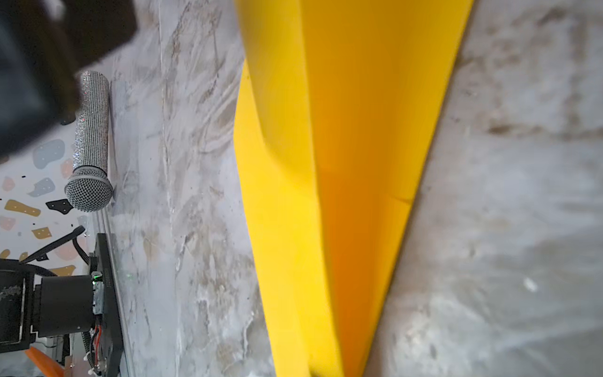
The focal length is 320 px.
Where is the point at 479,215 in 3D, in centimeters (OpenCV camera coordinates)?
(3.6, 0.5, 6.3)

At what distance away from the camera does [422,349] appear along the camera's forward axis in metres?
0.068

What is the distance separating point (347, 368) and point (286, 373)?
29mm

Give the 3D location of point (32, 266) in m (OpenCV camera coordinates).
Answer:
(-0.299, 0.082, 0.346)

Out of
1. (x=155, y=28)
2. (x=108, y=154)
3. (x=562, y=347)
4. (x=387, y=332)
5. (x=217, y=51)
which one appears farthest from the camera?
(x=108, y=154)

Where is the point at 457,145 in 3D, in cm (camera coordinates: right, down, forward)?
(3.3, -0.8, 6.8)

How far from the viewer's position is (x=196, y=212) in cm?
18.2

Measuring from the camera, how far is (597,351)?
47mm

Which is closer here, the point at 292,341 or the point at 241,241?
the point at 292,341

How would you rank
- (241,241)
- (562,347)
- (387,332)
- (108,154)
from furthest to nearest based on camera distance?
1. (108,154)
2. (241,241)
3. (387,332)
4. (562,347)

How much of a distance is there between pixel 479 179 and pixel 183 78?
0.677ft

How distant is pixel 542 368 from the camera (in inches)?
2.04

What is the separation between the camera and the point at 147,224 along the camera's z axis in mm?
265

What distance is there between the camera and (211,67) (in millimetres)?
183

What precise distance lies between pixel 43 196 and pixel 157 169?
1.625 feet

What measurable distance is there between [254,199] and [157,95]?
193 mm

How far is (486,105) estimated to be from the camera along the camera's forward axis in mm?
65

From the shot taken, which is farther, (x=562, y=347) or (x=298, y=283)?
(x=298, y=283)

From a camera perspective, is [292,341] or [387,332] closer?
[387,332]

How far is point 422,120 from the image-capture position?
0.073 metres

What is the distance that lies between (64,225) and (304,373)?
0.709 metres

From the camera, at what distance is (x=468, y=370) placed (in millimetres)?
61

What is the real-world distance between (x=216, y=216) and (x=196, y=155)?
0.047 meters
